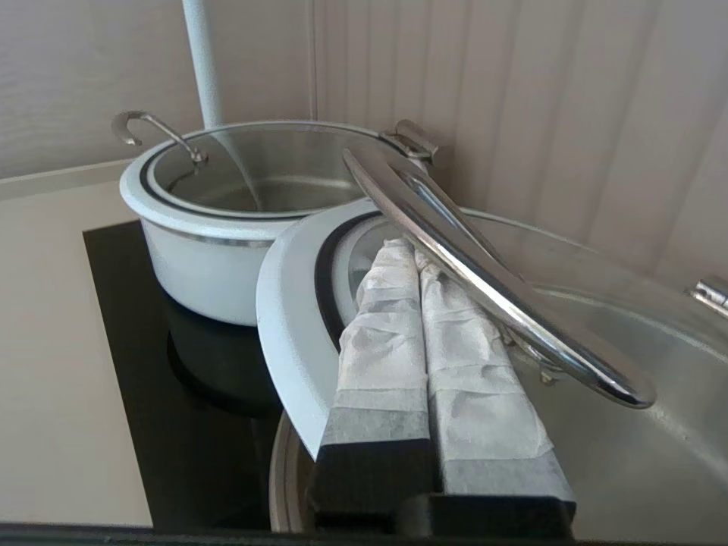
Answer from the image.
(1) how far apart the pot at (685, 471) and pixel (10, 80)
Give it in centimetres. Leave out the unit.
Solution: 96.7
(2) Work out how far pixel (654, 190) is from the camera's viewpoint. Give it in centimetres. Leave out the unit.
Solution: 41.4
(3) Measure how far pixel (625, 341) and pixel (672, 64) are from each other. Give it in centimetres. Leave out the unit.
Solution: 22.3
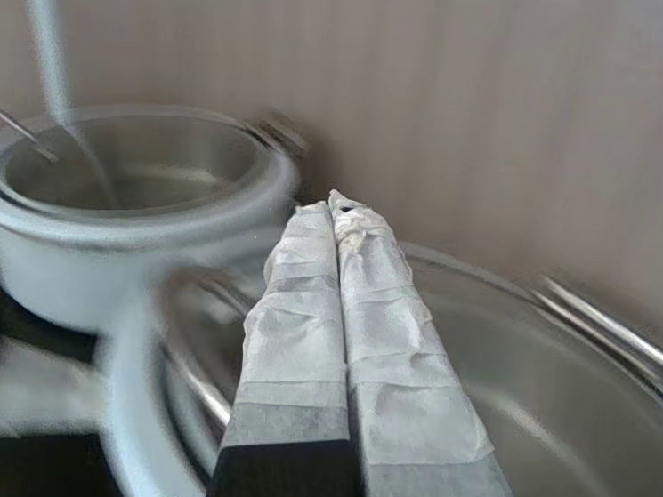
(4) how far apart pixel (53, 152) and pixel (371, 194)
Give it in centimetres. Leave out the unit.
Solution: 37.0
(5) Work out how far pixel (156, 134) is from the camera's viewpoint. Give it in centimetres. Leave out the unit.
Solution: 73.3
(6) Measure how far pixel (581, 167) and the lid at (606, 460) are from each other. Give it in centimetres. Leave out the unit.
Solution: 21.6
